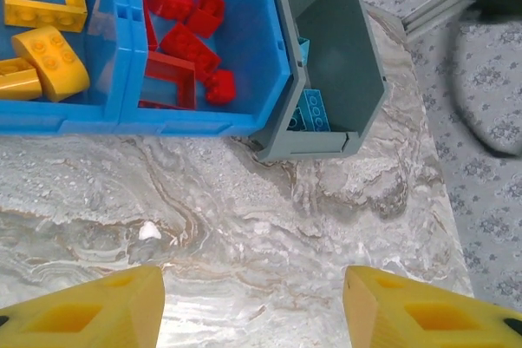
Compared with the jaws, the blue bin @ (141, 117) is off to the left.
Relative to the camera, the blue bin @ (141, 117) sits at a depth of 0.296 m.
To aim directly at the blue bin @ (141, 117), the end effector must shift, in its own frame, down.
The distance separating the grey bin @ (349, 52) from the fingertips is 0.423 m.
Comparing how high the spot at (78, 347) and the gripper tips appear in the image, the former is lower.
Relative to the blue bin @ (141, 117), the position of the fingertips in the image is lower.
